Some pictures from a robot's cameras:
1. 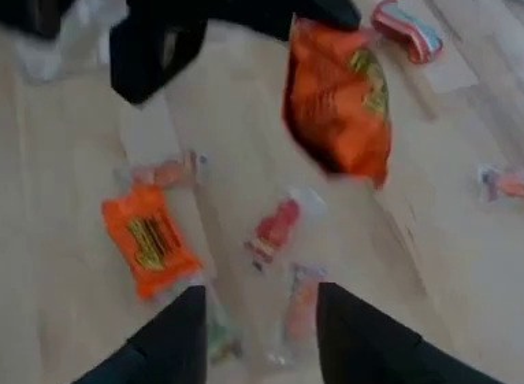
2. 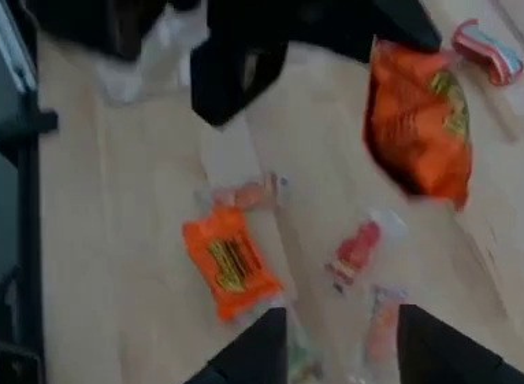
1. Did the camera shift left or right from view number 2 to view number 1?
Right
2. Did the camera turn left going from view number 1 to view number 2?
Yes
